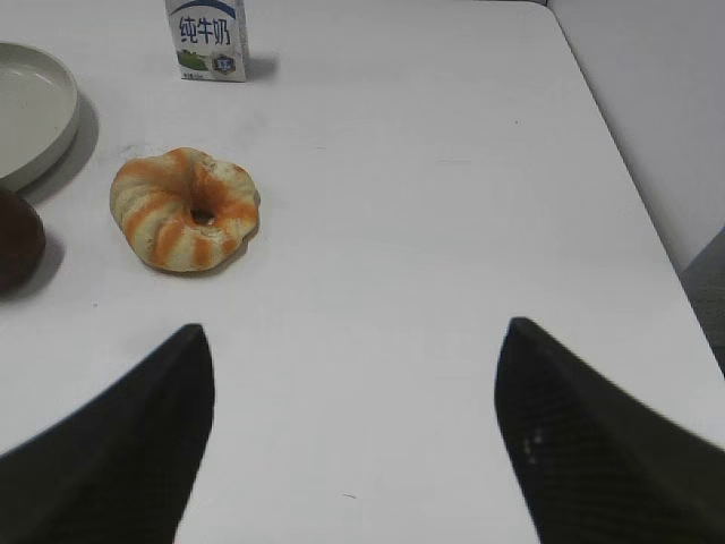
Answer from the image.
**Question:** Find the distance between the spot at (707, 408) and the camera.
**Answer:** I'd say 346 mm.

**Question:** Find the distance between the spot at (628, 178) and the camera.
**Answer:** I'd say 465 mm.

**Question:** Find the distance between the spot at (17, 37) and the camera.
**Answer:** I'd say 600 mm.

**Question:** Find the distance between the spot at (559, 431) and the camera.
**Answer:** I'd say 92 mm.

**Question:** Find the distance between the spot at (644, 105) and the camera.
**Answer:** I'd say 486 mm.

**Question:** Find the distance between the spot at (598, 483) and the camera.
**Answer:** I'd say 78 mm.

